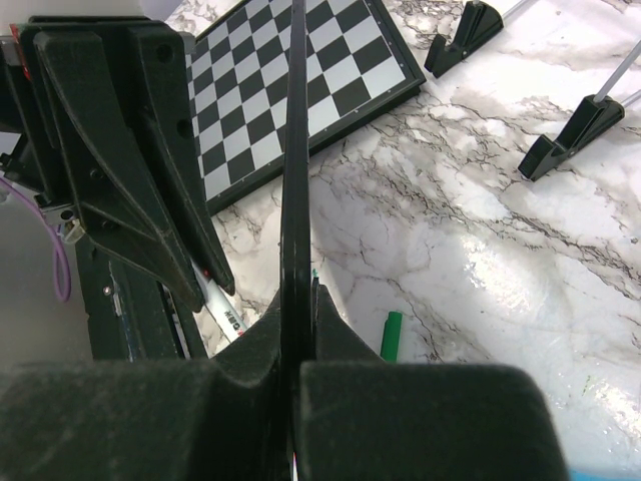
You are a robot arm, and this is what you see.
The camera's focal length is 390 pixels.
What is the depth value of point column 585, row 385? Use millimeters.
about 243 millimeters
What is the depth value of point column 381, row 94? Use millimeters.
about 374 millimeters
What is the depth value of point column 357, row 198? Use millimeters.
about 374 millimeters
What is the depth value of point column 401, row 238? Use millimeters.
about 338 millimeters
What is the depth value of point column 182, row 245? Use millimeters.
about 177 millimeters
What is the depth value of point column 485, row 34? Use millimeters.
about 349 millimeters
